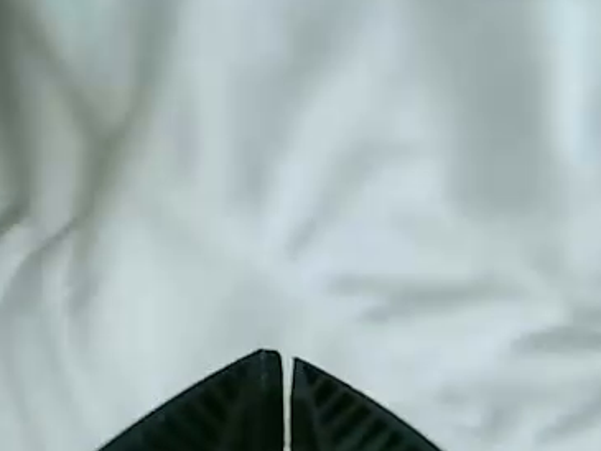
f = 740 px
For this image, determine the depth of point column 552, row 186. Measure in centimeters. Answer in JSON.
=> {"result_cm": 21.7}
What's the camera's distance to point column 475, row 106, in centimeters? Answer in JSON.
=> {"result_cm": 21.0}
Depth to point column 78, row 259, please. Measure in centimeters. Answer in JSON.
=> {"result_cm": 18.6}
Point column 175, row 260 is how far from point column 157, row 135, in centimeters? Answer in JSON.
=> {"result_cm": 3.2}
I need to know: is point column 175, row 260 over 35 centimeters from the camera? Answer in JSON.
=> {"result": false}
how far away is point column 364, row 190 from the camera in this shot
Measure in centimeters. Answer in JSON.
=> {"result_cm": 20.2}
